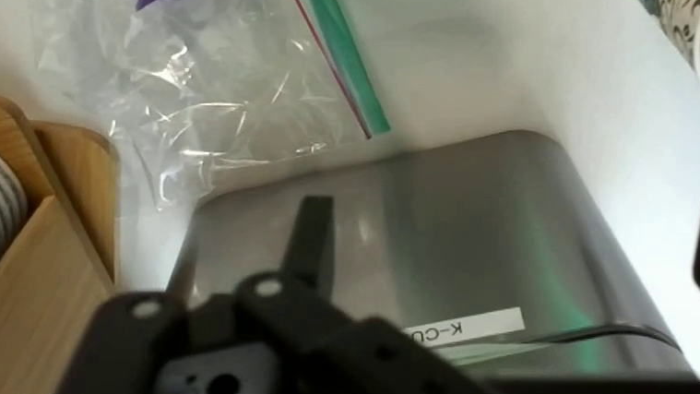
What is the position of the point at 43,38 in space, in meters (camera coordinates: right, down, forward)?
(-0.161, -0.084, 0.360)

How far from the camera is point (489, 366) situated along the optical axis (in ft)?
0.776

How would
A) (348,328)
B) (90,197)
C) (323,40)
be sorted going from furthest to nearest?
(90,197) > (323,40) > (348,328)

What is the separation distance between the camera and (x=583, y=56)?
1.207 feet

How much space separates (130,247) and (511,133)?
24.5 cm

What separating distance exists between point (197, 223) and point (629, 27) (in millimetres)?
267

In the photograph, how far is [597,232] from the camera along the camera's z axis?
1.014 feet

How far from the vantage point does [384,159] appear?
39.6cm

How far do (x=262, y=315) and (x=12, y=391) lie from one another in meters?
0.255

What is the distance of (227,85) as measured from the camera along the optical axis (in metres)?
0.364

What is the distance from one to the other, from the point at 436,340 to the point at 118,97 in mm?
223

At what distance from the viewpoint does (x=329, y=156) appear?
398 mm

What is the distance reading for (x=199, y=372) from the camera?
114 millimetres

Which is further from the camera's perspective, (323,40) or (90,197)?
(90,197)

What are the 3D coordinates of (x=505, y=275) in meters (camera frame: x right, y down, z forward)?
(0.064, 0.032, 0.275)

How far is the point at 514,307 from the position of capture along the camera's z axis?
0.258 meters

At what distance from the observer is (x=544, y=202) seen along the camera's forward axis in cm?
32.0

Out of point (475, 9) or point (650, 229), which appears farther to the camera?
point (650, 229)

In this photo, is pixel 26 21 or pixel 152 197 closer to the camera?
pixel 26 21

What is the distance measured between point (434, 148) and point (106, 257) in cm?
21.0

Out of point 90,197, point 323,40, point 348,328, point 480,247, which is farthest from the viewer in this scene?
point 90,197

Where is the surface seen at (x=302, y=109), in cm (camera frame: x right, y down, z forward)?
(-2.6, -4.8, 36.4)

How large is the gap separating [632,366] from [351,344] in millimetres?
170
